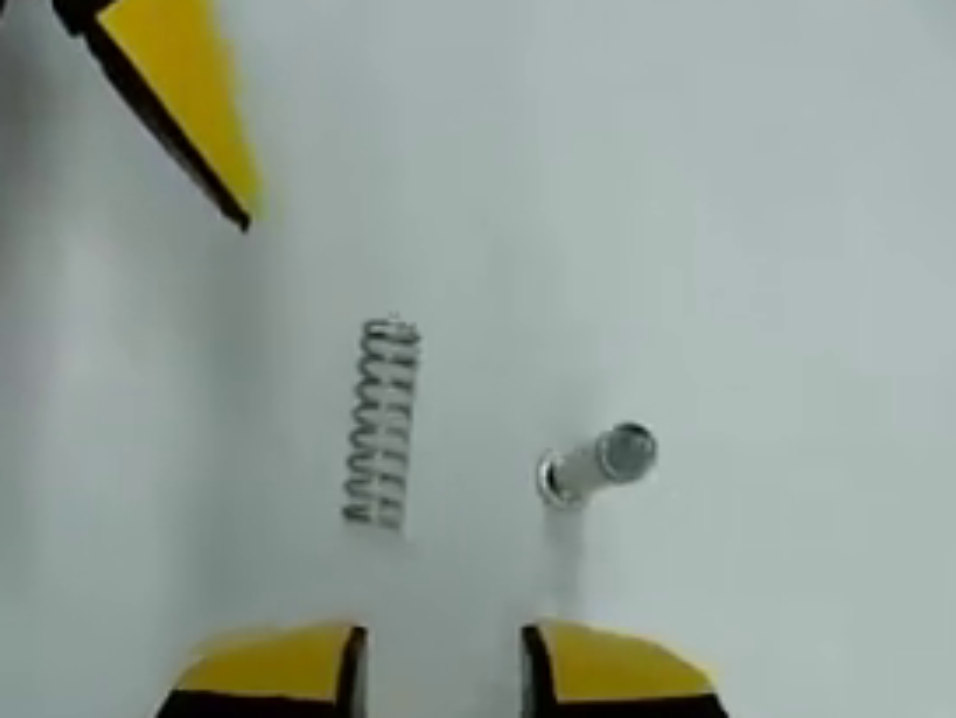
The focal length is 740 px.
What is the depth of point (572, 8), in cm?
24.1
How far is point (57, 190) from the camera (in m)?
0.215
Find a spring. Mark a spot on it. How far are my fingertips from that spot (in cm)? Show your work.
Where the fingertips would meet: at (438, 651), depth ~ 12.5 cm
Spring: at (376, 474), depth ~ 18.9 cm
Forward = object depth - fingertip depth = 18.9 - 12.5 = 6.4 cm
Right of the fingertips ~ -1.4 cm
Down from the fingertips ~ -2.0 cm
Distance = sqrt(forward**2 + right**2 + down**2) = sqrt(6.4**2 + (-1.4)**2 + (-2.0)**2) = 6.8 cm
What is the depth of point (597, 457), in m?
0.137
